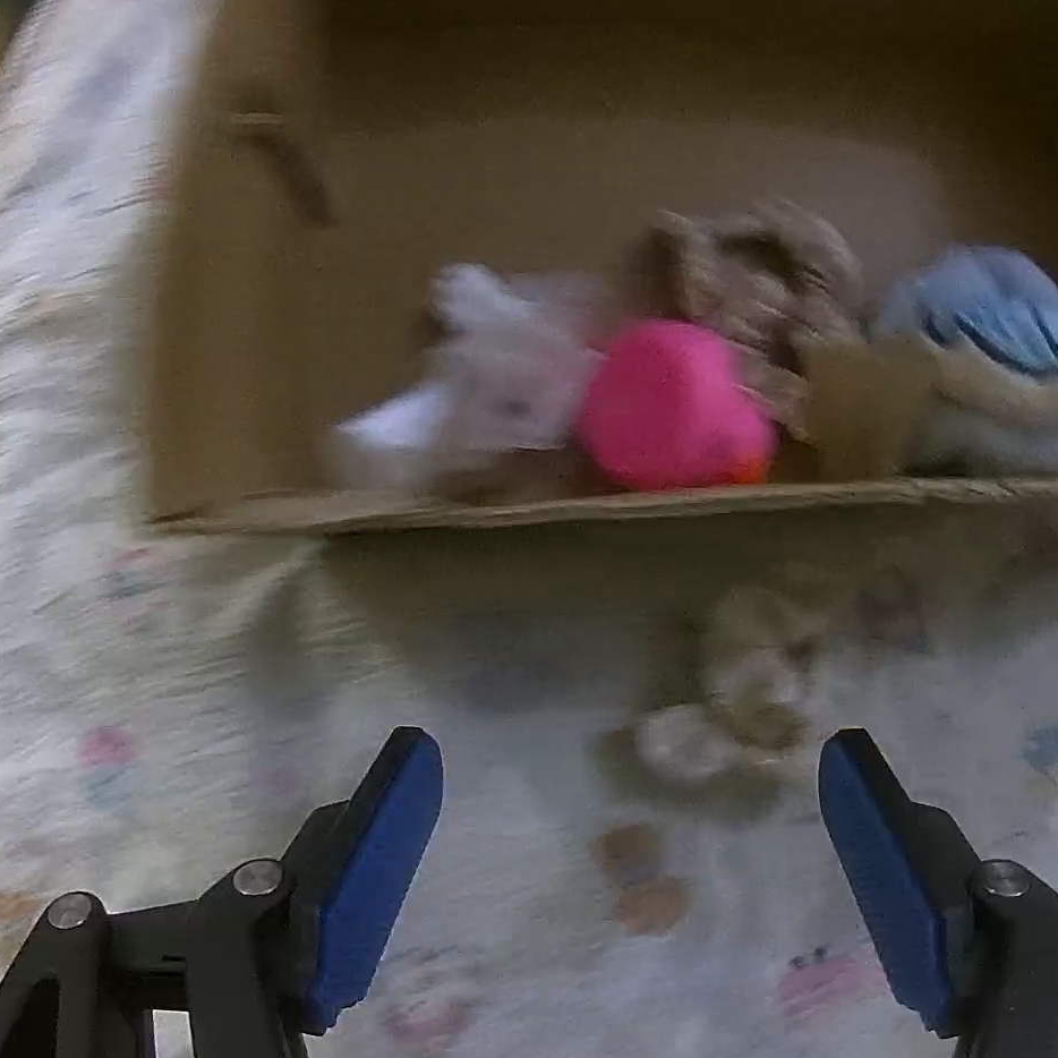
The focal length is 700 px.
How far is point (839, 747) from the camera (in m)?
0.106
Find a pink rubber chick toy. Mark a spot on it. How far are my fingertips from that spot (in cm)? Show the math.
Where the fingertips would meet: at (629, 735), depth ≈ 13.1 cm
Pink rubber chick toy: at (667, 408), depth ≈ 16.9 cm
Forward = object depth − fingertip depth = 16.9 − 13.1 = 3.8 cm
Right of the fingertips ≈ 0.9 cm
Down from the fingertips ≈ -7.1 cm
Total distance = √(forward² + right² + down²) = √(3.8² + 0.9² + (-7.1)²) = 8.1 cm
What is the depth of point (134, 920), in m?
0.063
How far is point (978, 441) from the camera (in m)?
0.174
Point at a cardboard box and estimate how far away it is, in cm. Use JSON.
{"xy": [503, 25], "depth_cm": 19.6}
